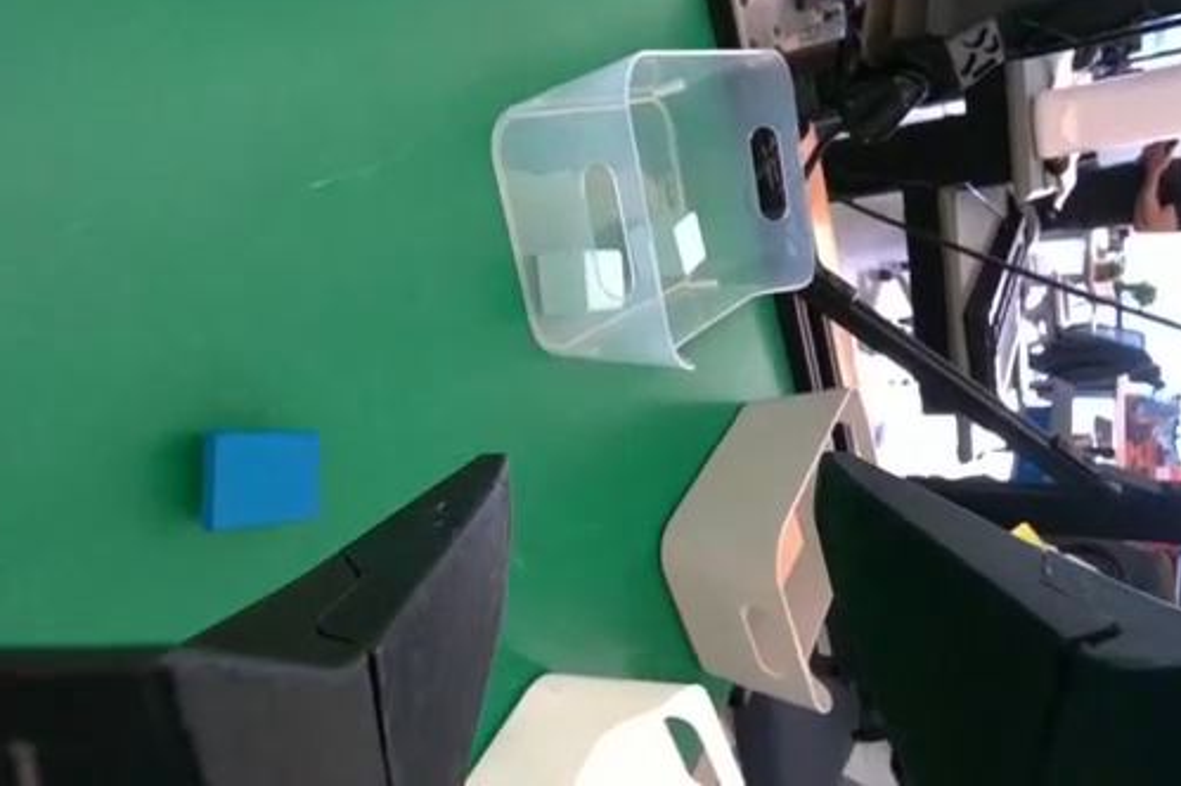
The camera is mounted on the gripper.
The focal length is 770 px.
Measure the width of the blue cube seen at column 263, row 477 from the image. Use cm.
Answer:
Approximately 3.6 cm.
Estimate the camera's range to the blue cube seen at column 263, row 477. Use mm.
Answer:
Approximately 236 mm.
